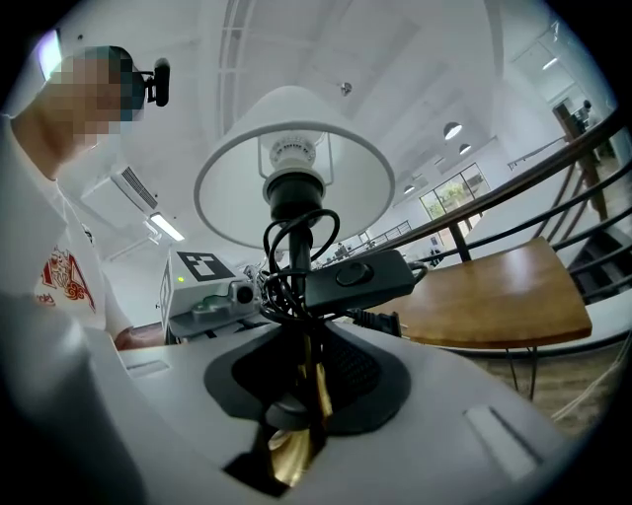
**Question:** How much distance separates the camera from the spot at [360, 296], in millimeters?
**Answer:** 98 mm

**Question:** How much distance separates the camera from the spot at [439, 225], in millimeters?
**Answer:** 810 mm

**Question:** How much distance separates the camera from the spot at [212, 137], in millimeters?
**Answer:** 1754 mm

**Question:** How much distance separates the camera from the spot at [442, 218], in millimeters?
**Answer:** 787 mm

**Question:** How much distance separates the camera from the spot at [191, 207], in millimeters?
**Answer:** 2846 mm

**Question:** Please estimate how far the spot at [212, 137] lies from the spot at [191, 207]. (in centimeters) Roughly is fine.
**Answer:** 187 cm

